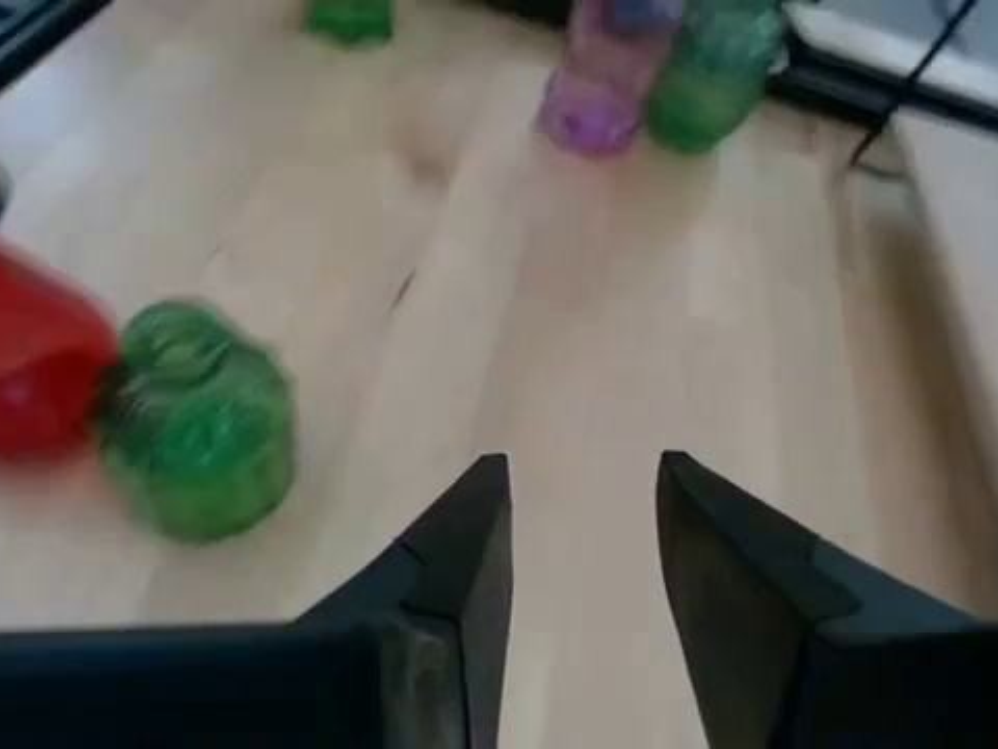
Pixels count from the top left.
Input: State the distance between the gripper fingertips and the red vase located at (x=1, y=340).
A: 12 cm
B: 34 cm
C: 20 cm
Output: C
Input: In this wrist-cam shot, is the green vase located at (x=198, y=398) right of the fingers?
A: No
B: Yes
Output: A
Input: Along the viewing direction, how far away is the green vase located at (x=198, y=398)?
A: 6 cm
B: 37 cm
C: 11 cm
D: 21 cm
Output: D
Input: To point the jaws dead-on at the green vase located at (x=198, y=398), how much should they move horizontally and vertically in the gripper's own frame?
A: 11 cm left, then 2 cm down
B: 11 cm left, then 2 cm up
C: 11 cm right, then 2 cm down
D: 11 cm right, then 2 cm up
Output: A
